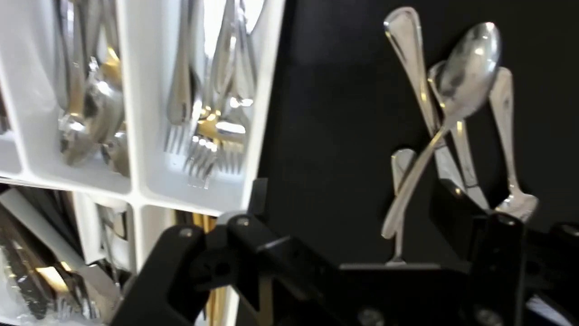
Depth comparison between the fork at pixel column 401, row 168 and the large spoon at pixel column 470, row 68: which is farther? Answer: Between the fork at pixel column 401, row 168 and the large spoon at pixel column 470, row 68, the more distant from the lens is the fork.
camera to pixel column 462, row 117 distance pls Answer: From the lens, pixel column 462, row 117 is about 10.0 inches away.
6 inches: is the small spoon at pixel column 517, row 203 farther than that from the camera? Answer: yes
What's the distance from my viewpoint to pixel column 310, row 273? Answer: The camera is separated from pixel column 310, row 273 by 3.4 inches.
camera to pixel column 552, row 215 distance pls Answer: The depth at pixel column 552, row 215 is 12.0 inches.
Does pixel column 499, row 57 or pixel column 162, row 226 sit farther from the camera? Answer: Of the pair pixel column 499, row 57 and pixel column 162, row 226, the one farther out is pixel column 162, row 226.
